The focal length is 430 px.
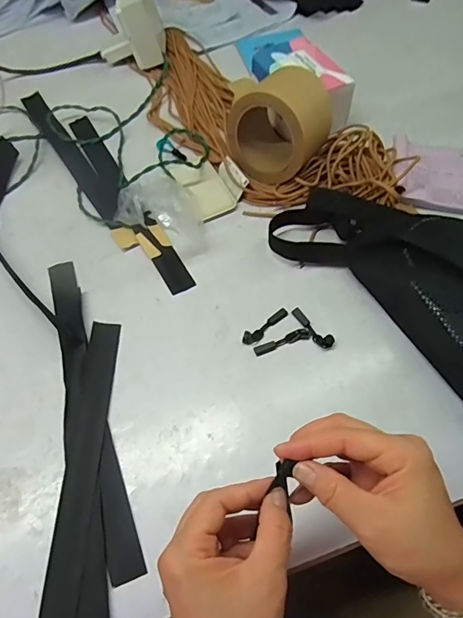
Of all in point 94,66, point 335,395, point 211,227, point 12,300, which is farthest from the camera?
point 94,66

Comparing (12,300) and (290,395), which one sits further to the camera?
(12,300)

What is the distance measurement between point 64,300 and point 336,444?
35.3 centimetres

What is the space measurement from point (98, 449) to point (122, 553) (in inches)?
3.80

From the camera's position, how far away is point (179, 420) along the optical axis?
411mm

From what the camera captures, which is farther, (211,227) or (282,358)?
(211,227)

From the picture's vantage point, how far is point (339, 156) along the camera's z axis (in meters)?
0.568

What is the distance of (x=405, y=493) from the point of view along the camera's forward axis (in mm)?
247

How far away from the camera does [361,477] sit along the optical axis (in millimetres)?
291

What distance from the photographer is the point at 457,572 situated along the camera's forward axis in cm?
23.5

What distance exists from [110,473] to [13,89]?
0.611 m

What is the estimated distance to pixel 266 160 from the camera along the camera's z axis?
56.4cm

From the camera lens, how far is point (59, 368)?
44.0cm

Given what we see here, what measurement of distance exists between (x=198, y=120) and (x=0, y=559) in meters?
0.584

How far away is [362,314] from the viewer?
47.6 centimetres

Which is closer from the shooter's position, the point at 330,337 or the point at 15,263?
the point at 330,337

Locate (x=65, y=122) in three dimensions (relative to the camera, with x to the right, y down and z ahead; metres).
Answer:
(-0.243, -0.267, 0.656)

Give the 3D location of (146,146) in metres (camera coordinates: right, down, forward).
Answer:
(-0.120, -0.222, 0.629)

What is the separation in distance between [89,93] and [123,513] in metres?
0.623

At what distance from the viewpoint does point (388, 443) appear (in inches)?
10.25

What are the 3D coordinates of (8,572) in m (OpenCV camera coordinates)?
(-0.190, 0.224, 0.334)

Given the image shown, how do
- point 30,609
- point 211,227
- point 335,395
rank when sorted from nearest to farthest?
1. point 30,609
2. point 335,395
3. point 211,227

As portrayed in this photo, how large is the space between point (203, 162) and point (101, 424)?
1.219 ft
